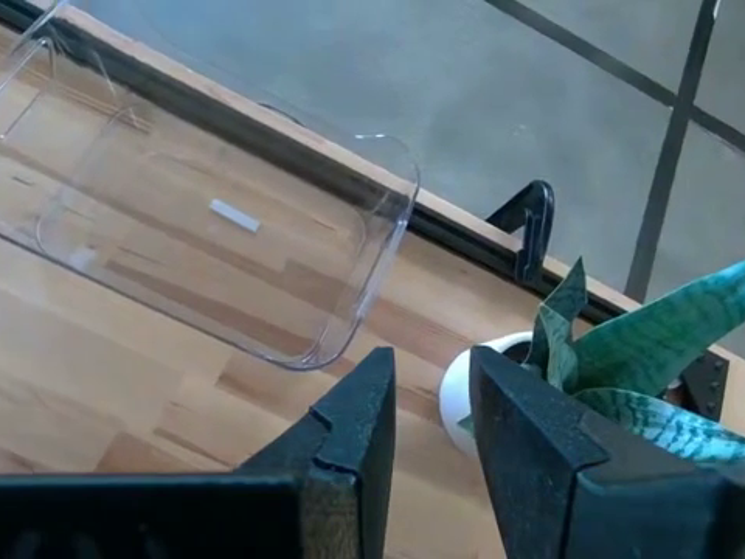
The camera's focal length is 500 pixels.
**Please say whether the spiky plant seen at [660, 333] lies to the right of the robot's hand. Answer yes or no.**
Yes

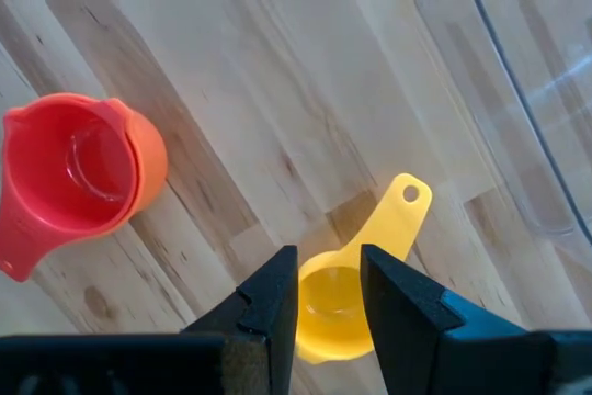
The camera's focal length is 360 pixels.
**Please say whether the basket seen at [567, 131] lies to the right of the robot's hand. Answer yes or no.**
Yes

